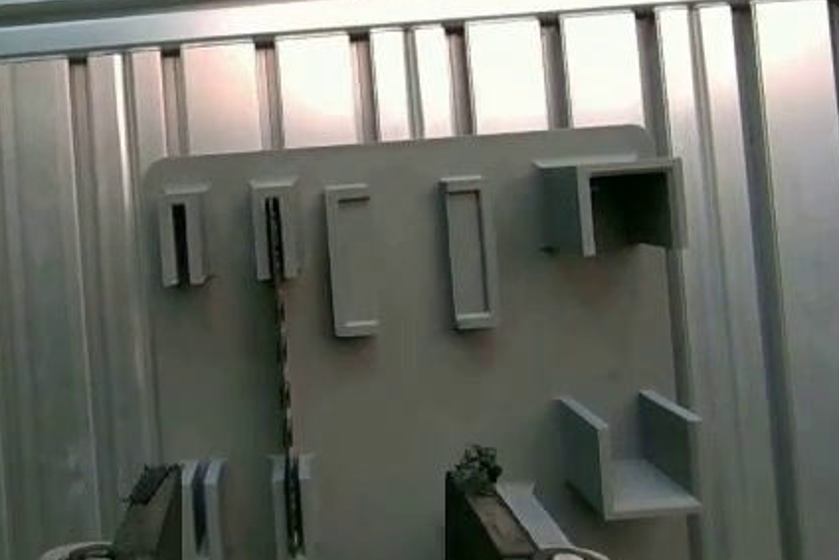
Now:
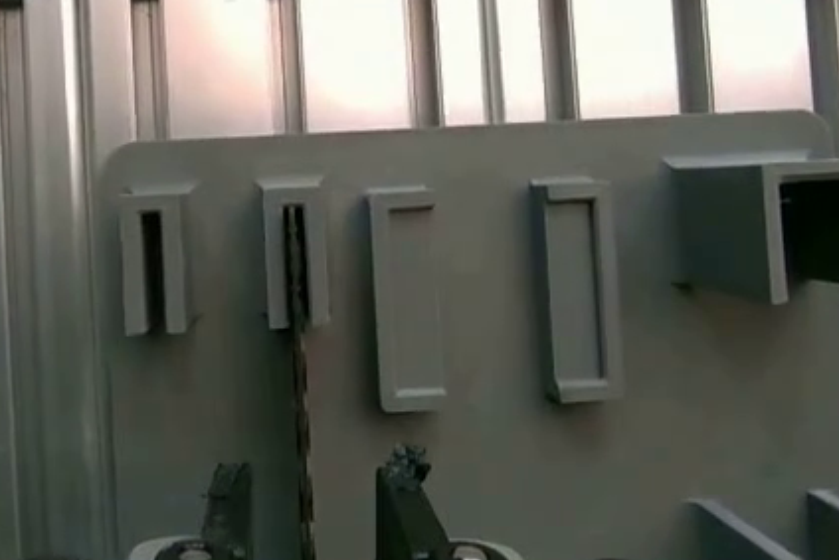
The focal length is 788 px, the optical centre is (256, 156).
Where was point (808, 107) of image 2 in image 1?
[638, 122]
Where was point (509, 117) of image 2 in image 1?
[427, 134]
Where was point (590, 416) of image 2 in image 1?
[482, 338]
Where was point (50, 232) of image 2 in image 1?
[109, 220]
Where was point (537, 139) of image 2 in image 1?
[444, 149]
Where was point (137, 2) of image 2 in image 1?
[165, 58]
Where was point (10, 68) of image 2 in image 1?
[79, 107]
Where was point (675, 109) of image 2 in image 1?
[544, 125]
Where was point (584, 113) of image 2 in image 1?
[479, 130]
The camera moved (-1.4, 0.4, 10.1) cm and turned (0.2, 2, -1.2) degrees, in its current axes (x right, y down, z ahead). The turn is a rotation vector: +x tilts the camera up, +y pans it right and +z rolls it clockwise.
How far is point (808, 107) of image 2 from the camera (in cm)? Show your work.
Same point in image 1: (638, 122)
Lens distortion: too large to triangulate
Estimated depth ≈ 22.7 cm
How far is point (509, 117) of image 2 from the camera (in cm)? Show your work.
Same point in image 1: (427, 134)
Lens distortion: small
Corrected for the turn = (427, 134) rotated by (-0.2, -2, 1.2) degrees = (399, 140)
Disparity in x = 399 - 509 = -110 px
Pixels from centre = 399 - 256 = 143 px
Depth = (focal length · move right - pixels from centre · move ahead) / disparity = (788 · (-1.4) - 143 · 10.1) / (-110) = (-1103.2 - 1444.3) / (-110) = -2547.5 / (-110) = 23.2 cm
